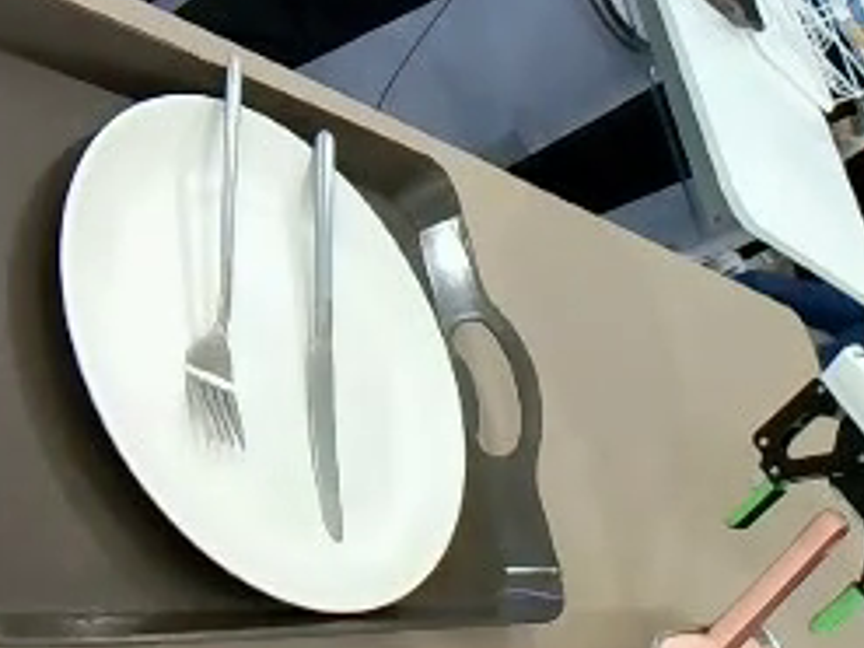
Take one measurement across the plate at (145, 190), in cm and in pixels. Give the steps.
Real span ≈ 25.2 cm
Opposite edges: (119, 116), (405, 594)
Apparent span = √((405 − 119)² + (594 − 116)²) = 557 px
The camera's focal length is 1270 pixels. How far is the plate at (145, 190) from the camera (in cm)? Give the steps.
Depth = focal length × real span ÷ apparent span = 1270 × 25.2 ÷ 557 = 57.5 cm
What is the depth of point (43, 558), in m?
0.43
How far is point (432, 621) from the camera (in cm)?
59.0
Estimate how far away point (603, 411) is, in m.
0.87
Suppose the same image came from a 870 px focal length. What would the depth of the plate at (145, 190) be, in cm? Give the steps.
Depth = focal length × real span ÷ apparent span = 870 × 25.2 ÷ 557 = 39.4 cm
